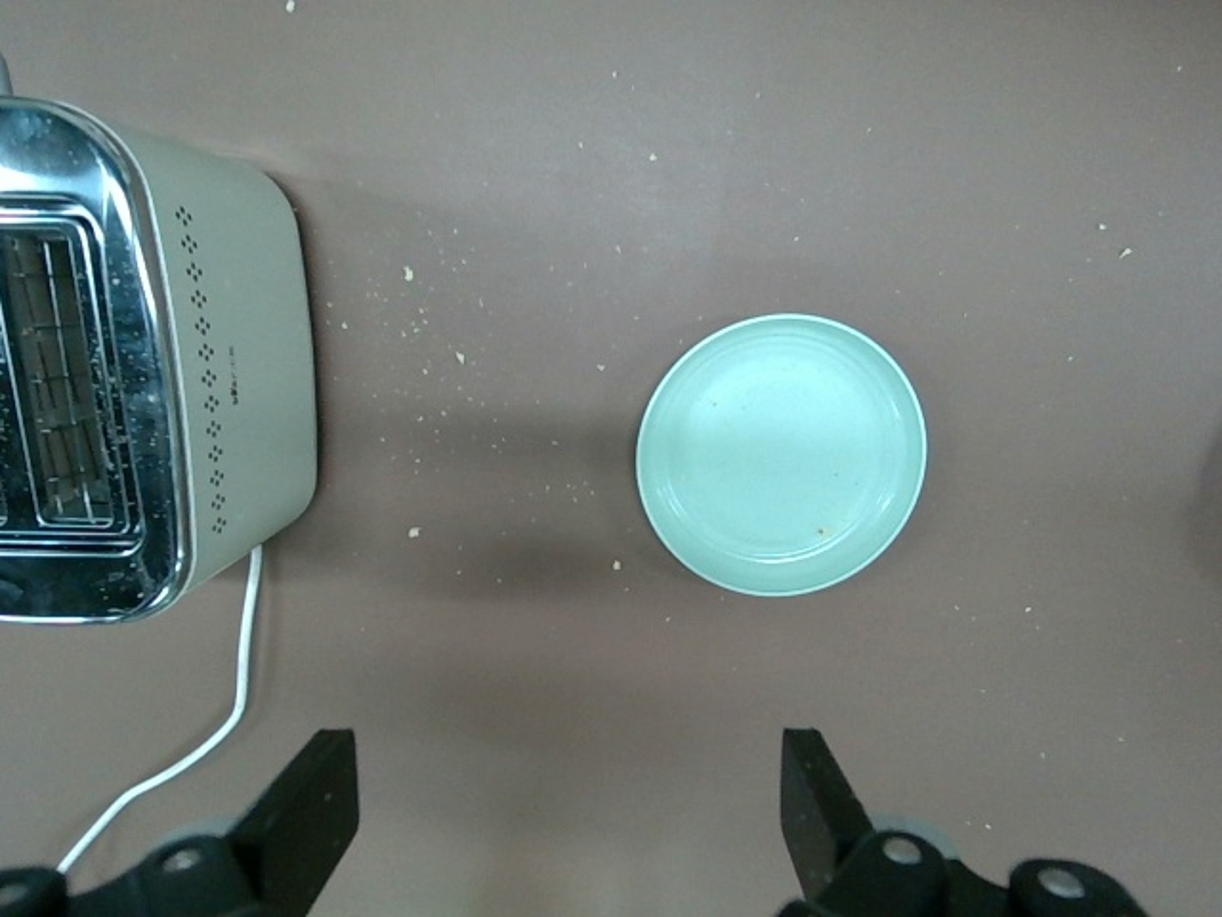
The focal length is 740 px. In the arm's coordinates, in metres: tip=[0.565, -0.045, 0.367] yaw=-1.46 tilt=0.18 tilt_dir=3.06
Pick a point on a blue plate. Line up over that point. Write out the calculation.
Blue plate: pixel (783, 434)
Where the gripper would land: (619, 418)
Gap right in the image ~ 0.115 m
Gap up in the image ~ -0.012 m
Image right, in the arm's axes = (cos(yaw), sin(yaw)) = (cos(-1.46), sin(-1.46)) = (0.111, -0.994)
Image up, in the arm's axes = (-sin(yaw), cos(yaw)) = (0.994, 0.111)
Move = gap right * image right + gap up * image up = 0.115 * (0.111, -0.994) + (-0.012) * (0.994, 0.111) = (0.001, -0.116) m
Target = tip + move = (0.565, -0.045) + (0.001, -0.116) = (0.566, -0.161) m
Length of the move = sqrt(0.001**2 + (-0.116)**2) = 0.116 m
Lined up before moving (within 0.02 m)? 0.116 >= 0.02, so no
